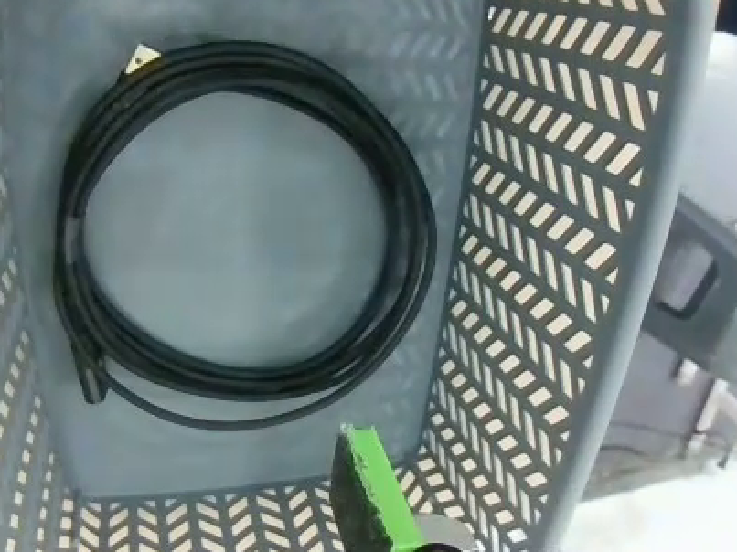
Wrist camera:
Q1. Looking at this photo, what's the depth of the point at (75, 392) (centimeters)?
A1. 29.8 centimeters from the camera.

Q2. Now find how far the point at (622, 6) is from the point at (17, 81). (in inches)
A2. About 8.9 inches apart.

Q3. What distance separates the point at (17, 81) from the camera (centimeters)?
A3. It's about 23.0 centimeters away.

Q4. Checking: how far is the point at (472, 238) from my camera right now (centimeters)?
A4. Maybe 30.6 centimeters.

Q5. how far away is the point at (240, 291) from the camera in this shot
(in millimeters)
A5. Maybe 305 millimeters.

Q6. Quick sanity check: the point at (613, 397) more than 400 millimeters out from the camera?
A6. no

